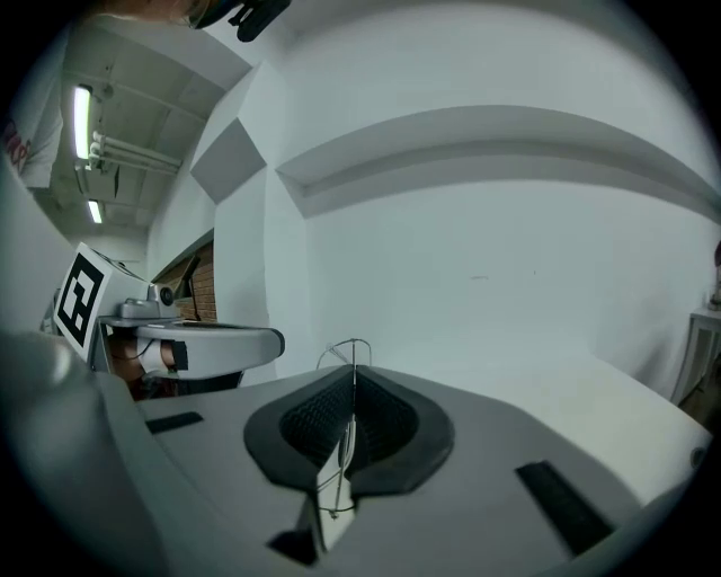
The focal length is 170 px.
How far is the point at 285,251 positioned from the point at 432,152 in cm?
59.5

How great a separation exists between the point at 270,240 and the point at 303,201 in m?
0.26

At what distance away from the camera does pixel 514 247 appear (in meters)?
0.39

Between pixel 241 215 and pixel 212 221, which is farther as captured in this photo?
pixel 212 221

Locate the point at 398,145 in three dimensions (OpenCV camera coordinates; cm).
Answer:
(12.0, -44.8, 45.4)

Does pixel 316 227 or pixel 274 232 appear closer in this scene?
pixel 274 232

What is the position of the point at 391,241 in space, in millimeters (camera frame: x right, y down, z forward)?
(96, -136, 522)

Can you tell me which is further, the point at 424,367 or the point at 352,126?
the point at 424,367

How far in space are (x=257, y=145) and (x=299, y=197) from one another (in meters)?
0.25

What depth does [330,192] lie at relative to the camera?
0.60 metres

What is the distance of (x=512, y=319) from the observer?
0.40 meters

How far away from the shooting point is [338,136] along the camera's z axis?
40.1 cm

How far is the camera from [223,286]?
58.4 cm

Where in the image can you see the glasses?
(341, 451)

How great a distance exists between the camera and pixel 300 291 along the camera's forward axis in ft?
1.98

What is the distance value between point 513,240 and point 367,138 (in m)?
0.52

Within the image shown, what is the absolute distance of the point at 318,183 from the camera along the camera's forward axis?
61.8cm

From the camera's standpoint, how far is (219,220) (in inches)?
23.74
